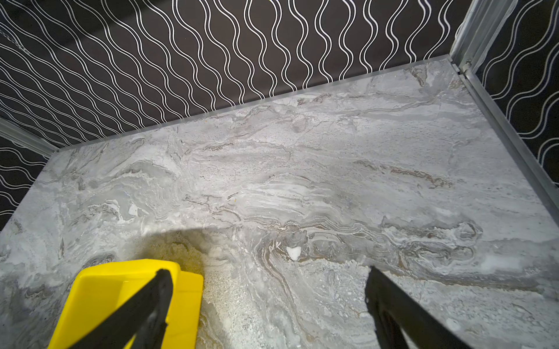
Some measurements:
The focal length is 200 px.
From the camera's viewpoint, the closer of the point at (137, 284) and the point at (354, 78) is the point at (137, 284).
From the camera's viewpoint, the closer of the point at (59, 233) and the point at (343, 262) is the point at (343, 262).
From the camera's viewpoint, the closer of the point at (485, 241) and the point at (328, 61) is the point at (485, 241).
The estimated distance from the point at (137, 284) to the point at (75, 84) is 49.7 cm.
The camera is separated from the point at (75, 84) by 49.2 cm.
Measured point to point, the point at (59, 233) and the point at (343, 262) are 62.9 cm apart.
